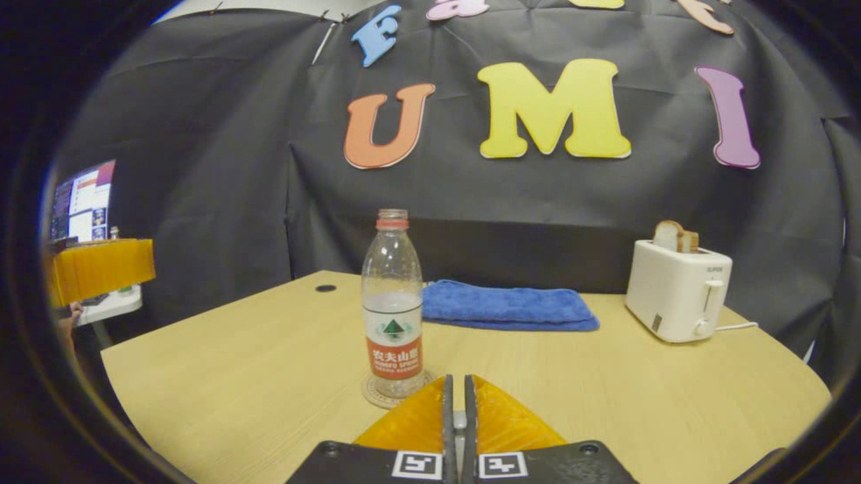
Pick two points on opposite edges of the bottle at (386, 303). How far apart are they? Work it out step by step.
Real size ≈ 5.6 cm
Endpoints: (363, 304), (421, 303)
Size in pixels = √((421 - 363)² + (304 - 303)²) = 58 px
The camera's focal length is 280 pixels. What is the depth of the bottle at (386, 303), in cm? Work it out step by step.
Distance from the camera = focal length · real size / size in pixels = 280 · 5.6 / 58 = 27.0 cm
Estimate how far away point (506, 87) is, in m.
0.611
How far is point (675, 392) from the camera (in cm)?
23.5
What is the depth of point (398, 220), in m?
0.257
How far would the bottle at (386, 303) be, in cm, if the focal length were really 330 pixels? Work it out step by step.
Distance from the camera = focal length · real size / size in pixels = 330 · 5.6 / 58 = 31.9 cm
